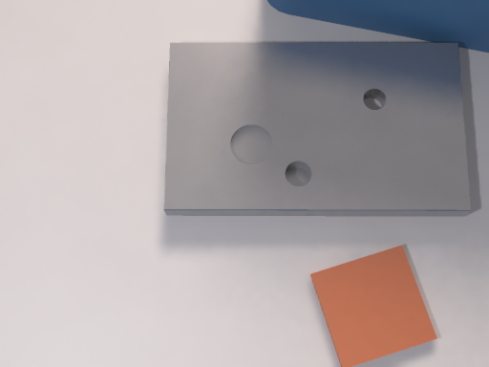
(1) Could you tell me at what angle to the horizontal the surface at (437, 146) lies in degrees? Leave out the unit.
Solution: 0
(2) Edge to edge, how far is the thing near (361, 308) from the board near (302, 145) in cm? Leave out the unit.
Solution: 1.8
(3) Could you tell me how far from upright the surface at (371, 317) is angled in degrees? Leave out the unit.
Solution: 90
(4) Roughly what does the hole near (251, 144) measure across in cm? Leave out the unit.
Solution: 2.5
